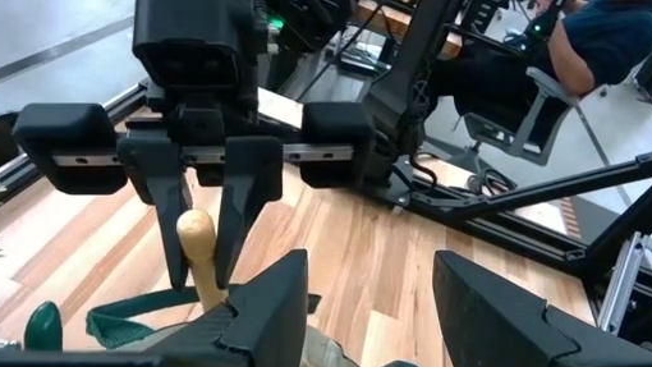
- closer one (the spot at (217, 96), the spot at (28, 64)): spot at (217, 96)
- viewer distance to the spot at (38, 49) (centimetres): 211.1
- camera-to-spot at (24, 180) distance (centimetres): 45.5
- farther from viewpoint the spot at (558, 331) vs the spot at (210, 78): spot at (210, 78)
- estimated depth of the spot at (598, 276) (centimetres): 61.2
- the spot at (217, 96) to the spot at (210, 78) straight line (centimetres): 1.2
